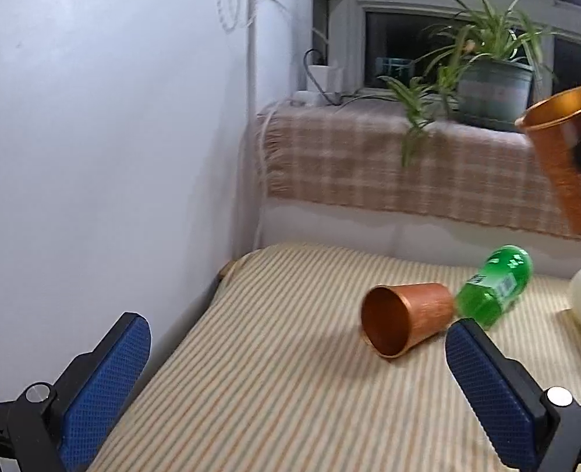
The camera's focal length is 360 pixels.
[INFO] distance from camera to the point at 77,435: 6 cm
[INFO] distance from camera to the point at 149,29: 29 cm
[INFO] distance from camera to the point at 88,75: 24 cm
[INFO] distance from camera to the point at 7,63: 17 cm
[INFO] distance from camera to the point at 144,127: 33 cm
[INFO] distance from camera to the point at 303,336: 37 cm
